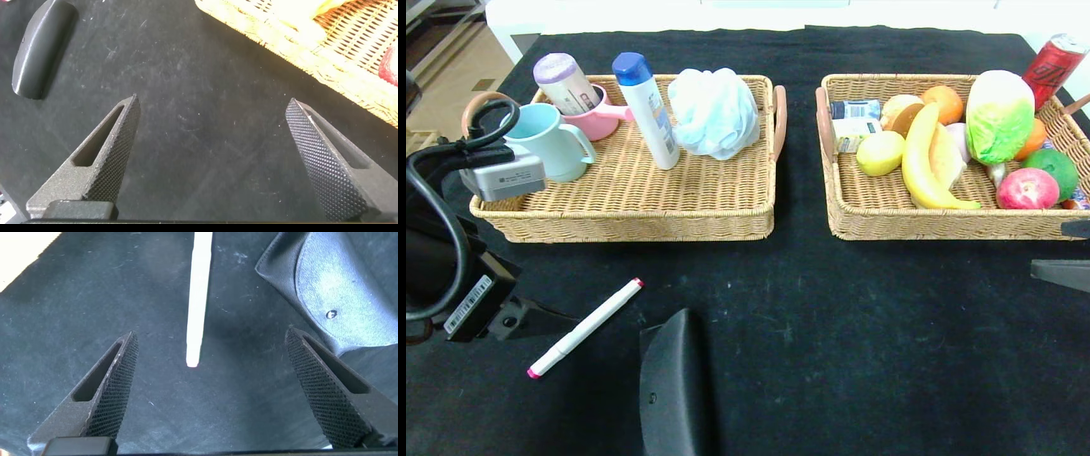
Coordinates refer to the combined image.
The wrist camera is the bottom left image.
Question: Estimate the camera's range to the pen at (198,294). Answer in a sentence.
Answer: The pen at (198,294) has a depth from the camera of 20.6 centimetres.

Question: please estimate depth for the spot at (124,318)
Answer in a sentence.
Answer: The distance from the camera to the spot at (124,318) comes out to 21.5 centimetres.

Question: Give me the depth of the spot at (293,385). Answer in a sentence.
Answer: The image puts the spot at (293,385) at a depth of 26.8 centimetres.

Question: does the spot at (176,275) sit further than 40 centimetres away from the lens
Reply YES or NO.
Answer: NO.

